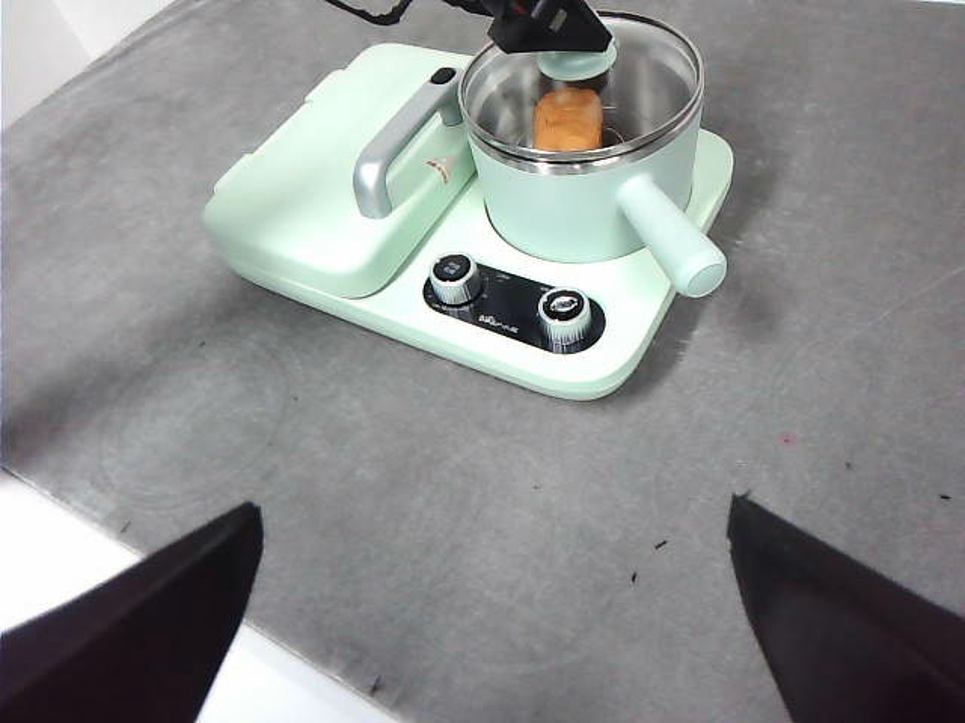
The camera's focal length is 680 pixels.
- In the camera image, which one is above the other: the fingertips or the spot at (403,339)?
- The spot at (403,339) appears above the fingertips in the camera image.
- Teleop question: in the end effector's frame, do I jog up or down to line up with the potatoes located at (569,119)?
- You'd move up.
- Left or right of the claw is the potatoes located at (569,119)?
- Easy: right.
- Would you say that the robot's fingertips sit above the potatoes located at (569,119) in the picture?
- No.
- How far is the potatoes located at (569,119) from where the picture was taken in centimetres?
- Somewhere near 43.4 cm.
